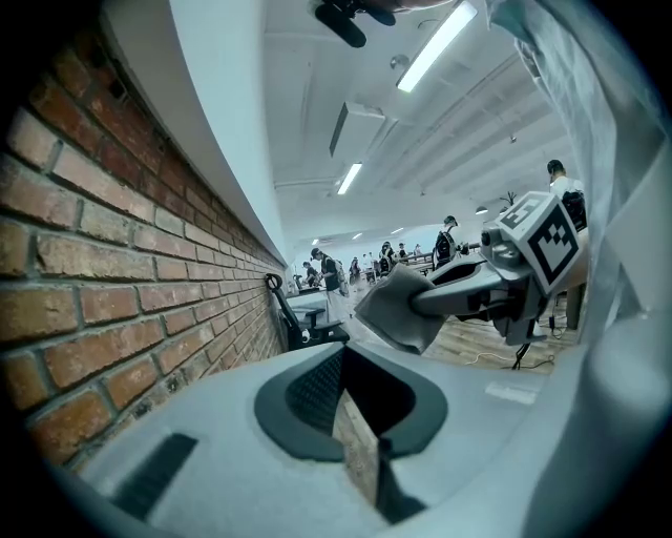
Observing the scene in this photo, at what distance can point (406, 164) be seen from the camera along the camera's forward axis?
11.021 feet

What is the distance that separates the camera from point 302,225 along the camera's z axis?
13.568 ft

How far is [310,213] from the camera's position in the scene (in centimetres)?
413.8

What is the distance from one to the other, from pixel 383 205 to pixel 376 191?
1.550 feet

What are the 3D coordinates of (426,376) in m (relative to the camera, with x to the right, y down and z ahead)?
(0.041, 0.052, 0.061)

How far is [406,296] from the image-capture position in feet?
0.589

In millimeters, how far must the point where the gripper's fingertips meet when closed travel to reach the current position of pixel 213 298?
560

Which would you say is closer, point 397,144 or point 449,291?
point 449,291

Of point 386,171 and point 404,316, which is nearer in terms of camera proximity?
point 404,316

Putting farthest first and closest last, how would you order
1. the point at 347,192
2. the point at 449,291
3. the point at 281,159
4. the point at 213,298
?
the point at 347,192
the point at 281,159
the point at 213,298
the point at 449,291

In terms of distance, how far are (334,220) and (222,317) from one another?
13.491 ft

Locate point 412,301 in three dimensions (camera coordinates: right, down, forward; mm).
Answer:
(86, 39, 178)

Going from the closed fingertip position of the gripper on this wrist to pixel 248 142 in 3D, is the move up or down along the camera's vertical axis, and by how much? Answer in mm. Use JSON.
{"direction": "up", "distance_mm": 662}

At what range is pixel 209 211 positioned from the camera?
1.627 ft

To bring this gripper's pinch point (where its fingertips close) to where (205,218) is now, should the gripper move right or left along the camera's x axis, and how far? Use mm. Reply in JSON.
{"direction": "left", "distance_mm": 501}

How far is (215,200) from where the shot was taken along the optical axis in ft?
1.816

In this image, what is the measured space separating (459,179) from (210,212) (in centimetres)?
602.7

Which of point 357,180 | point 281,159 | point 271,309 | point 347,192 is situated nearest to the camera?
point 271,309

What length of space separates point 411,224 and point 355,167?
2.795 meters

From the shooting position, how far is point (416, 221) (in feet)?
15.440

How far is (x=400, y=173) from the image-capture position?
372.5 centimetres

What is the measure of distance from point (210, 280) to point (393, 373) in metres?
0.613

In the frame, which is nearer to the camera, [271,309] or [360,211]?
[271,309]

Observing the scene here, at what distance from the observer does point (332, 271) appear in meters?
3.112

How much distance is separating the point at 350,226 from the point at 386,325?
4.425 metres

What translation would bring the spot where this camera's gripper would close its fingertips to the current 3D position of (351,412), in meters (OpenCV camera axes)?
(0.078, 1.068, 0.872)

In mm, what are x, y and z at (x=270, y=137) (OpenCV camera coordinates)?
(-1095, -2067, 1946)
